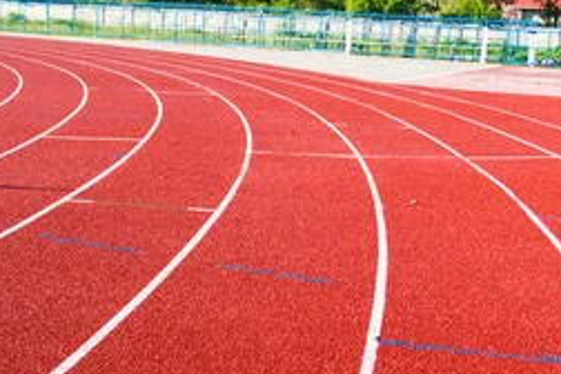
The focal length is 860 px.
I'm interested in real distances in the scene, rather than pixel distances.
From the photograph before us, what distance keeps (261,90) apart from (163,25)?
21834 mm

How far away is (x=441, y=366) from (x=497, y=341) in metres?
0.58

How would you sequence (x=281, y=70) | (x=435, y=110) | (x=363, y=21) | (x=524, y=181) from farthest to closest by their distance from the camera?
(x=363, y=21) → (x=281, y=70) → (x=435, y=110) → (x=524, y=181)

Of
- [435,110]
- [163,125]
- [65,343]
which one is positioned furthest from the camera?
[435,110]

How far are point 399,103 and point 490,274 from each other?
13.2 meters

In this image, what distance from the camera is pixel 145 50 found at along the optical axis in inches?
1389

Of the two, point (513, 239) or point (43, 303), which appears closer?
point (43, 303)

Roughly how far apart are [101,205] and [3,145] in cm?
388

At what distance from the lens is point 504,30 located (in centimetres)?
3597

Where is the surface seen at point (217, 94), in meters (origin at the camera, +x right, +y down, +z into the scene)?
(-1.50, -2.16, 20.16)

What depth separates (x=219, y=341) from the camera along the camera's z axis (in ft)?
17.3

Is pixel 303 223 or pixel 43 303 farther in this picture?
pixel 303 223

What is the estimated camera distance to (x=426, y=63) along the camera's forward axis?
114 feet

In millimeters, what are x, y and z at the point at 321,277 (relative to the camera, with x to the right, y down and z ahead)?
(313, 697, 6650)

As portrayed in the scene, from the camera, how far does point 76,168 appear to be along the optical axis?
10457 millimetres

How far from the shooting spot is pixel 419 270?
22.7 feet

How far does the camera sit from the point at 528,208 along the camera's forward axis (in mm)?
9416

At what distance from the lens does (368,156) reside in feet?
40.5

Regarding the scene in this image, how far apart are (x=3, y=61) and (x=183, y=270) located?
876 inches

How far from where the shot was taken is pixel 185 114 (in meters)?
16.2

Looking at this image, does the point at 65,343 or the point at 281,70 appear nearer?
the point at 65,343

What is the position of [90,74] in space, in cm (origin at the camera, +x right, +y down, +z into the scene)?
(-528, -311, 2362)

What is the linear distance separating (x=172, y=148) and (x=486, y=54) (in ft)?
87.2
